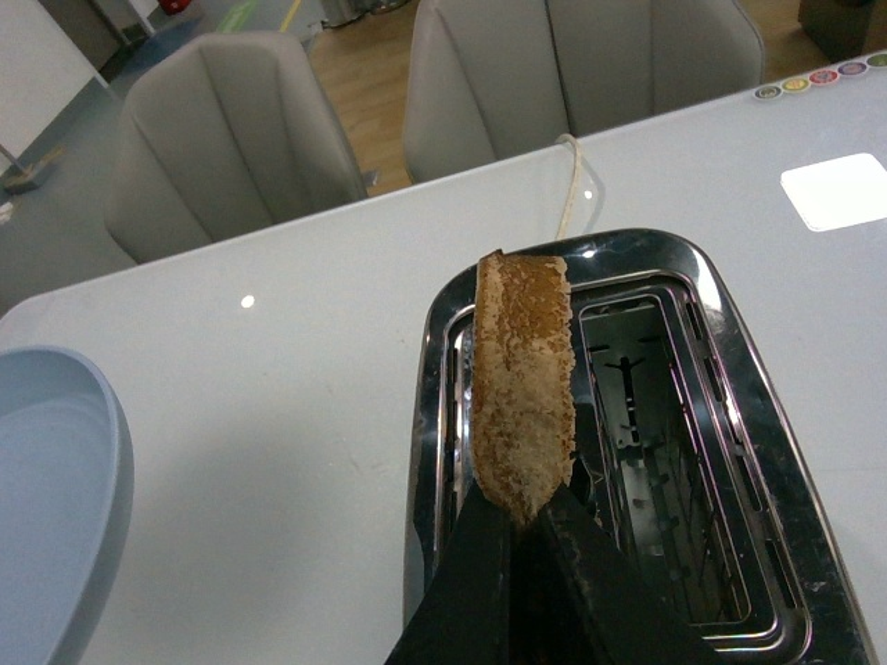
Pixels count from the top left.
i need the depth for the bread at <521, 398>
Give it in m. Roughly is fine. 0.09
